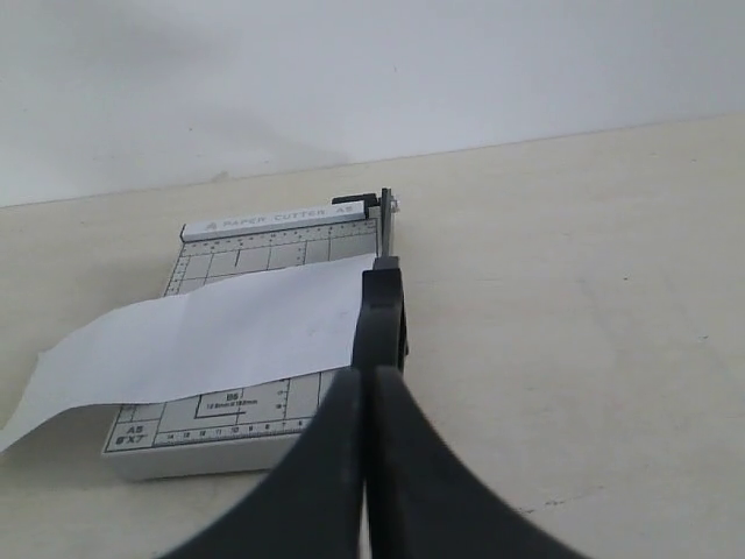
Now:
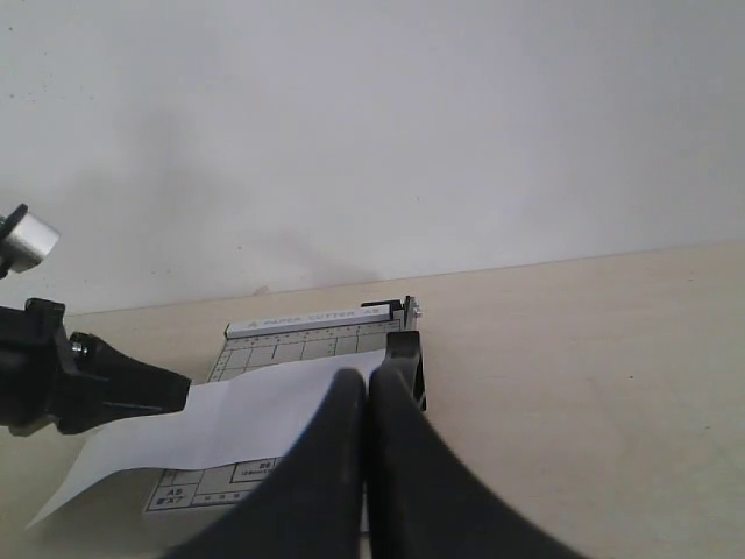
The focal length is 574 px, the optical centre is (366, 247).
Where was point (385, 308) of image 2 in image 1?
[360, 205]
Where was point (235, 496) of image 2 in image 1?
[201, 434]
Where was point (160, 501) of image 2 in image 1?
[119, 440]
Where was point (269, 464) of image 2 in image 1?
[236, 395]
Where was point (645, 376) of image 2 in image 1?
[640, 277]
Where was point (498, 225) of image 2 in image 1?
[485, 98]
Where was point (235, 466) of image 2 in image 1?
[199, 398]
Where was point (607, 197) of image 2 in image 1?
[610, 63]
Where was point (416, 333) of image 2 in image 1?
[396, 271]
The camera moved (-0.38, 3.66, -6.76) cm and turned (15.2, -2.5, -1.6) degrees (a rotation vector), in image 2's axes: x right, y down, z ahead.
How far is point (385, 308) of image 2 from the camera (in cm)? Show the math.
In image 1: (360, 205)
Lens distortion: small
With the camera's turn undone = (360, 205) rotated by (-15.2, 2.5, 1.6) degrees = (384, 359)
Disparity in y = 359 - 308 = 51 px
Pixels from centre = 359 - 247 = 112 px
Depth = (focal length * move down - pixels from centre * move ahead) / disparity = (574 * 3.66 - 112 * (-6.76)) / 51 = (2100.84 - (-757.12)) / 51 = 2857.96 / 51 = 56.0 cm
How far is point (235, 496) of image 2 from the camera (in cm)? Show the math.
In image 1: (201, 434)
Lens distortion: small
With the camera's turn undone = (201, 434) rotated by (-15.2, 2.5, 1.6) degrees = (200, 614)
Disparity in y = 614 - 496 = 118 px
Pixels from centre = 614 - 247 = 367 px
Depth = (focal length * move down - pixels from centre * move ahead) / disparity = (574 * 3.66 - 367 * (-6.76)) / 118 = (2100.84 - (-2480.92)) / 118 = 4581.76 / 118 = 38.8 cm
